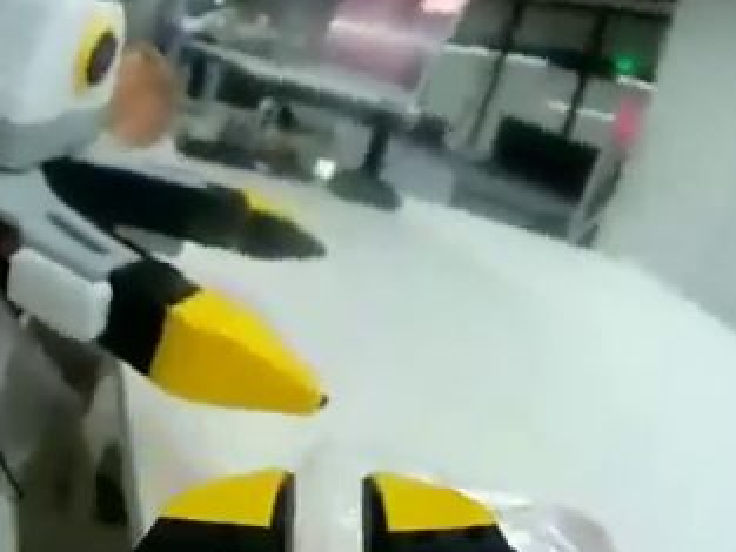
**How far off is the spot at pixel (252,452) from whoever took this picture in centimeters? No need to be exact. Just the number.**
18

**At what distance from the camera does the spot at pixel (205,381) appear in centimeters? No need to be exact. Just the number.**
13

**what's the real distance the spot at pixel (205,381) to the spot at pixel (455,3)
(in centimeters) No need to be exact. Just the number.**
66

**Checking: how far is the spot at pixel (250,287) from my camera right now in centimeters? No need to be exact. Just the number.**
30

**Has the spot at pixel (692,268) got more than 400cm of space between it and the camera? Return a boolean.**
false

